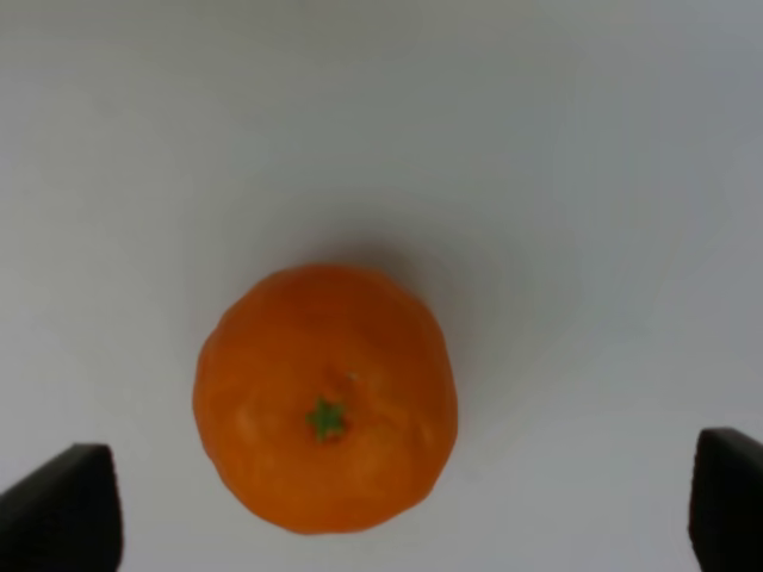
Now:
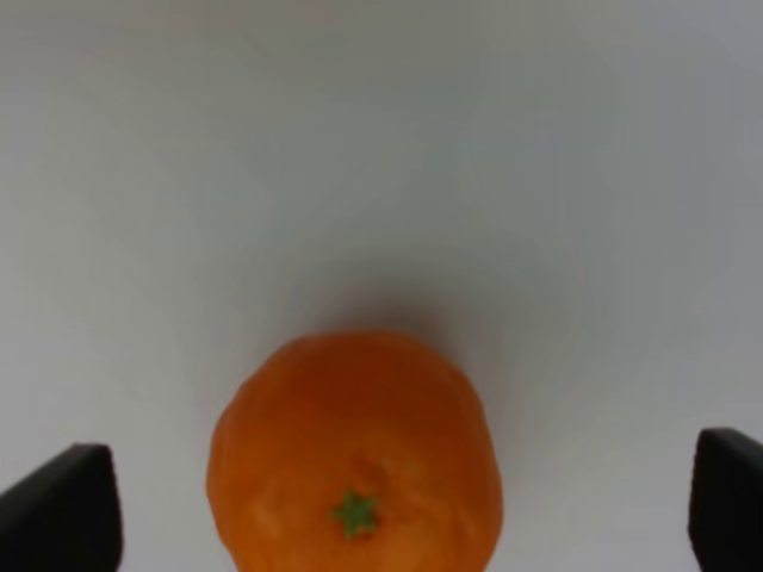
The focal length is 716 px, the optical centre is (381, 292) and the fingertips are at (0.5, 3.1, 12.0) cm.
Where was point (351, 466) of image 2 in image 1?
[323, 378]
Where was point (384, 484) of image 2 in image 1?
[352, 394]
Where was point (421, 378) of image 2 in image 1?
[387, 305]
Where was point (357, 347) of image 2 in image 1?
[330, 277]
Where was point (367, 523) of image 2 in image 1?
[336, 427]
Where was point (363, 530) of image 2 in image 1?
[332, 433]
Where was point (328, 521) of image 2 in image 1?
[301, 425]
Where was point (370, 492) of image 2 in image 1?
[339, 400]
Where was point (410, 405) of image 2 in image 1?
[377, 327]
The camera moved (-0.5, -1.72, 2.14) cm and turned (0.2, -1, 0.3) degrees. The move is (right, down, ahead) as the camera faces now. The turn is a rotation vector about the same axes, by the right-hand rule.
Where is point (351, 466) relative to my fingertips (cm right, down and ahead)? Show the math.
Match in image 1: (323, 378)
Lens distortion: small
Corrected for the turn = (323, 378) rotated by (-0.2, 1, -0.3) degrees = (336, 381)
Parallax in y = 381 - 466 = -85 px
Pixels from centre = 381 - 292 = 89 px
Depth = (focal length · move down - pixels from centre · move ahead) / parallax = (716 · (-1.72) - 89 · 2.14) / (-85) = (-1231.52 - 190.46) / (-85) = -1421.98 / (-85) = 16.7 cm
Right of the camera = (x - centre x) · depth / focal length = (351 - 381) · 16.7 / 716 = -0.7 cm
Down from the camera = (y - centre y) · depth / focal length = (466 - 292) · 16.7 / 716 = 4.1 cm
Offset = (right, down, depth) - fingertips = (-0.7, 4.1, 16.7) - (0.5, 3.1, 12.0) = (-1.2, 1.0, 4.7) cm
Between the fingers? no
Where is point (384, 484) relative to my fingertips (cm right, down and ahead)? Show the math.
Match in image 1: (352, 394)
Lens distortion: small
Corrected for the turn = (352, 394) rotated by (-0.2, 1, -0.3) degrees = (365, 397)
Parallax in y = 397 - 484 = -87 px
Pixels from centre = 397 - 292 = 105 px
Depth = (focal length · move down - pixels from centre · move ahead) / parallax = (716 · (-1.72) - 105 · 2.14) / (-87) = (-1231.52 - 224.7) / (-87) = -1456.22 / (-87) = 16.7 cm
Right of the camera = (x - centre x) · depth / focal length = (384 - 381) · 16.7 / 716 = 0.1 cm
Down from the camera = (y - centre y) · depth / focal length = (484 - 292) · 16.7 / 716 = 4.5 cm
Offset = (right, down, depth) - fingertips = (0.1, 4.5, 16.7) - (0.5, 3.1, 12.0) = (-0.4, 1.4, 4.7) cm
Between the fingers? no
